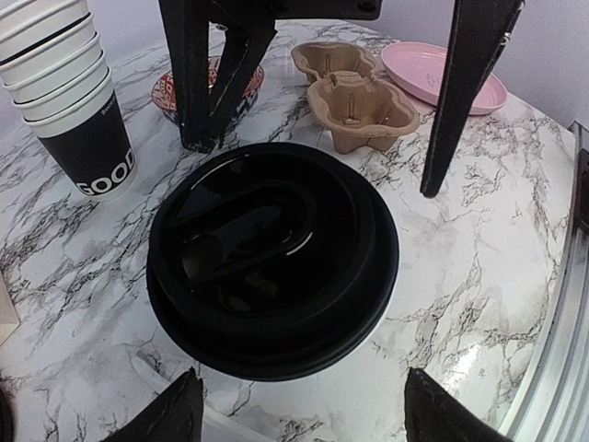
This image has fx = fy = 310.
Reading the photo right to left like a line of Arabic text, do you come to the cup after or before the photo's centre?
After.

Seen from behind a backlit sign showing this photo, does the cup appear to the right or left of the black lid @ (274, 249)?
Right.

